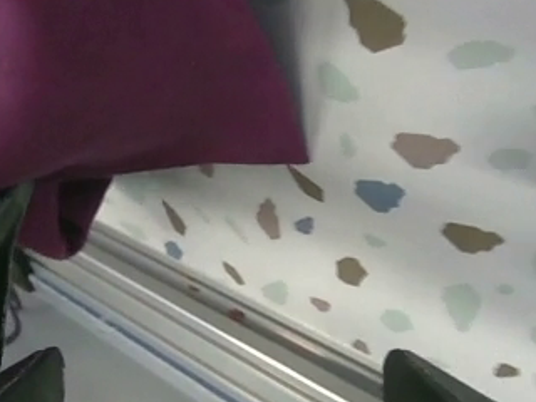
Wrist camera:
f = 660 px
**Question:** State the lateral offset of the purple cloth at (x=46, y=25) with respect to the gripper tips. (Unit: millimeters) Answer in a sentence.
**Answer:** To be in line with the purple cloth, the fingertips should slide 46 millimetres to the left.

**Question:** What's the along-axis gap between the gripper tips and the purple cloth (millimeters)? Answer in a sentence.
**Answer:** For the fingertips to be even with the purple cloth, the arm must advance 76 millimetres.

